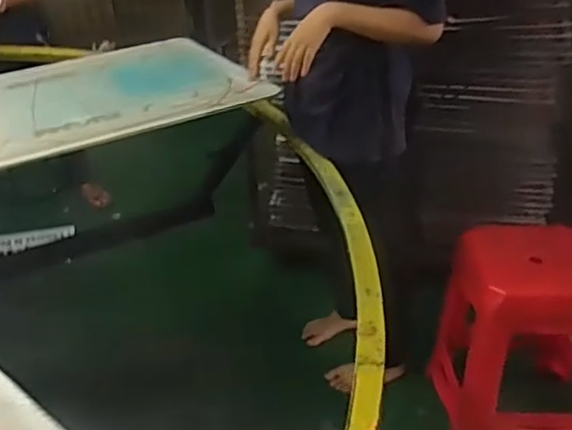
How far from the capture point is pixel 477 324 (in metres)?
1.603

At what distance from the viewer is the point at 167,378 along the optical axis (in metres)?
2.743

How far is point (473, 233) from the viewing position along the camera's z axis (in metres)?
1.672

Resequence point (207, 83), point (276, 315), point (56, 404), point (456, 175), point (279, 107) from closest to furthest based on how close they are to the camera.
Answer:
point (207, 83) → point (279, 107) → point (456, 175) → point (56, 404) → point (276, 315)

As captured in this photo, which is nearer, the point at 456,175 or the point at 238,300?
the point at 456,175

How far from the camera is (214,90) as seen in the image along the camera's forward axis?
1.501 m

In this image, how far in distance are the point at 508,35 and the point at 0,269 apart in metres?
2.058

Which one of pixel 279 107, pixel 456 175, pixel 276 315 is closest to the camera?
pixel 279 107

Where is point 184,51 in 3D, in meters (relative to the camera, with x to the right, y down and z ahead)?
(-0.286, -0.464, 1.786)

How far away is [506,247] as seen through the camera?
1630 millimetres

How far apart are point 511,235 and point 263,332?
142.9 cm

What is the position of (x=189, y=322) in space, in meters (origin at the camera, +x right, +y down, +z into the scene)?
(-0.420, 0.459, 2.793)

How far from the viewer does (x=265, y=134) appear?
2139mm

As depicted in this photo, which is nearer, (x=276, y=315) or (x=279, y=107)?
(x=279, y=107)

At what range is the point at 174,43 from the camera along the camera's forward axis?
1848 mm

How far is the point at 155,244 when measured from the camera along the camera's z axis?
8.959 ft

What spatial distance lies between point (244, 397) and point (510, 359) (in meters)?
1.495

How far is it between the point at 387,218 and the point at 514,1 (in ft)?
2.283

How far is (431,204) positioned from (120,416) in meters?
1.526

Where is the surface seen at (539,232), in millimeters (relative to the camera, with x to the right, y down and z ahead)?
(607, 38, 1671)

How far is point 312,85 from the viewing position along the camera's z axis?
1461 millimetres

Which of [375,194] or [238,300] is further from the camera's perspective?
[238,300]

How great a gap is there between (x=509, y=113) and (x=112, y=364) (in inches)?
70.62
